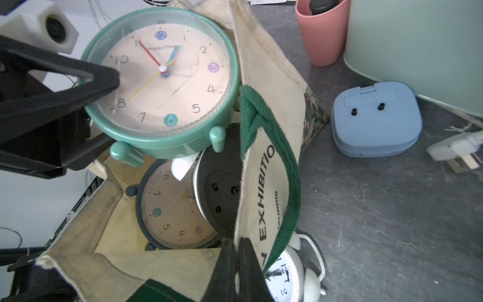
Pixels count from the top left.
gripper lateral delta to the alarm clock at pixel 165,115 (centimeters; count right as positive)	-5.3
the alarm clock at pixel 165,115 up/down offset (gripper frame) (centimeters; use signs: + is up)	5.4
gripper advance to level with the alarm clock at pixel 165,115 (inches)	2.3
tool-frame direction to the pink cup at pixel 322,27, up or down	up
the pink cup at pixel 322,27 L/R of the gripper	right
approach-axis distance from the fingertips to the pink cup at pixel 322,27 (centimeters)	23.9
